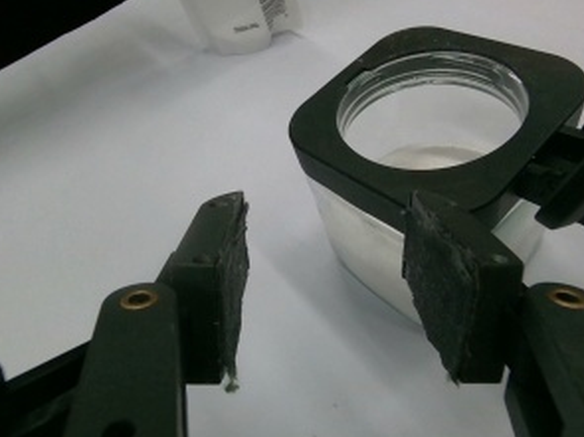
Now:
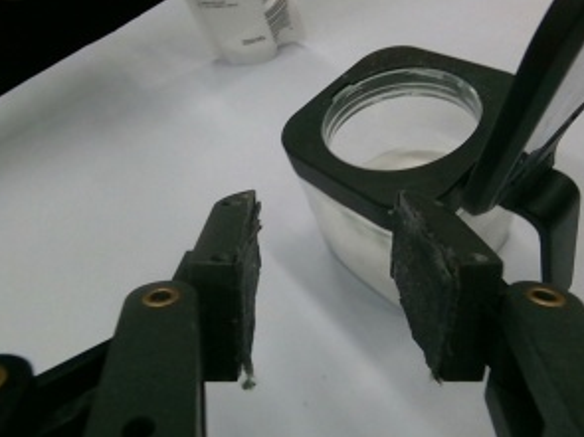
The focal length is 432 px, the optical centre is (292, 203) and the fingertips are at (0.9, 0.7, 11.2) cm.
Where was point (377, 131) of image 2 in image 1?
[393, 124]
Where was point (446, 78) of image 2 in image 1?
[479, 62]
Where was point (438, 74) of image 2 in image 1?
[469, 58]
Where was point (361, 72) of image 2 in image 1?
[379, 55]
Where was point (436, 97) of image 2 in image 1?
[464, 86]
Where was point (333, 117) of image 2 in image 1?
[347, 107]
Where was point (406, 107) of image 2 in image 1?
[428, 98]
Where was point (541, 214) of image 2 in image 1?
out of view
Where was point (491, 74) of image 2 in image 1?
[536, 56]
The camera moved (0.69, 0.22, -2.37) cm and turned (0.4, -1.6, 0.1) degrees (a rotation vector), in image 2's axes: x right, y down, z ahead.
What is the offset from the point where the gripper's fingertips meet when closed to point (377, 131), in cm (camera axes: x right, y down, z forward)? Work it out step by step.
Same point in image 1: (393, 124)
Lens distortion: small
Corrected for the turn = (393, 124) rotated by (-0.4, 1.6, -0.1) degrees = (406, 126)
Parallax in x = 406 - 377 = 29 px
Pixels from centre = 406 - 292 = 114 px
Depth = (focal length * move right - pixels from centre * move ahead) / parallax = (432 * 0.69 - 114 * (-2.37)) / 29 = (298.08 - (-270.18)) / 29 = 568.26 / 29 = 19.6 cm
Right of the camera = (x - centre x) * depth / focal length = (377 - 292) * 19.6 / 432 = 3.9 cm
Down from the camera = (y - centre y) * depth / focal length = (131 - 203) * 19.6 / 432 = -3.3 cm
From the fingertips = (right, down, depth) - fingertips = (3.9, -3.3, 19.6) - (0.9, 0.7, 11.2) = (3.0, -4.0, 8.4) cm
Between the fingers? no
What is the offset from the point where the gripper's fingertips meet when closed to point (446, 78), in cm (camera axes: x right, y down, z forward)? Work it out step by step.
Same point in image 1: (479, 62)
Lens distortion: small
Corrected for the turn = (479, 62) rotated by (-0.4, 1.6, -0.1) degrees = (493, 63)
Parallax in x = 493 - 446 = 47 px
Pixels from centre = 493 - 292 = 201 px
Depth = (focal length * move right - pixels from centre * move ahead) / parallax = (432 * 0.69 - 201 * (-2.37)) / 47 = (298.08 - (-476.37)) / 47 = 774.45 / 47 = 16.5 cm
Right of the camera = (x - centre x) * depth / focal length = (446 - 292) * 16.5 / 432 = 5.9 cm
Down from the camera = (y - centre y) * depth / focal length = (78 - 203) * 16.5 / 432 = -4.8 cm
From the fingertips = (right, down, depth) - fingertips = (5.9, -4.8, 16.5) - (0.9, 0.7, 11.2) = (5.0, -5.5, 5.3) cm
Between the fingers? no
